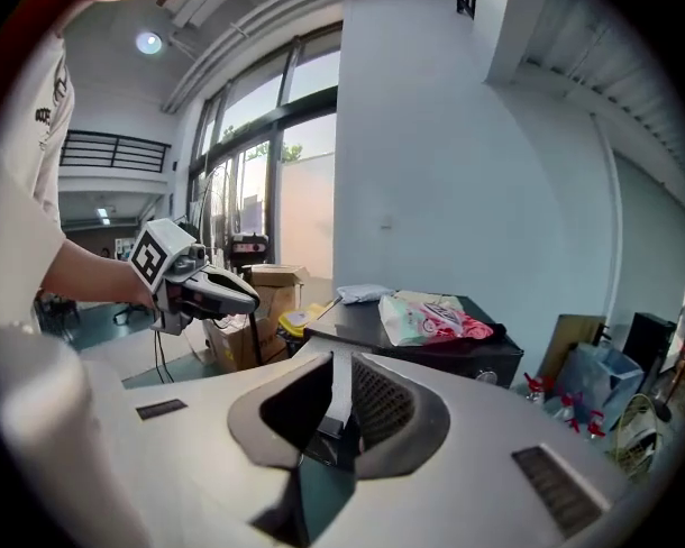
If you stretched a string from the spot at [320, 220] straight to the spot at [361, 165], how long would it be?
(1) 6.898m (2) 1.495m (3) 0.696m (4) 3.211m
(3) 0.696m
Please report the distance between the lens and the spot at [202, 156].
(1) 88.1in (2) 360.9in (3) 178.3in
(1) 88.1in
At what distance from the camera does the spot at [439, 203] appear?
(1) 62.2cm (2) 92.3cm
(2) 92.3cm
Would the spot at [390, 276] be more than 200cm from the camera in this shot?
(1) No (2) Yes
(1) No
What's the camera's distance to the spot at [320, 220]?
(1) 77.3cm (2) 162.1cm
(2) 162.1cm
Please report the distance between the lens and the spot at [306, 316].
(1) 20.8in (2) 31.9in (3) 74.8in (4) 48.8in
(4) 48.8in
